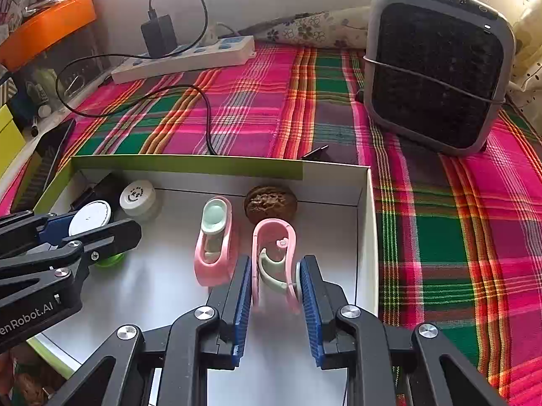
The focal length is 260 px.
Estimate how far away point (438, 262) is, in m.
0.130
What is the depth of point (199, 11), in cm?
37.9
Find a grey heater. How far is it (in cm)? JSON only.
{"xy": [439, 57], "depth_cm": 13.1}
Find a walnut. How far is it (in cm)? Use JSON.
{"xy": [265, 202], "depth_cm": 14.0}
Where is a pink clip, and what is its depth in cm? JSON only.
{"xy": [216, 253], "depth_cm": 12.7}
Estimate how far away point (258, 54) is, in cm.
35.8
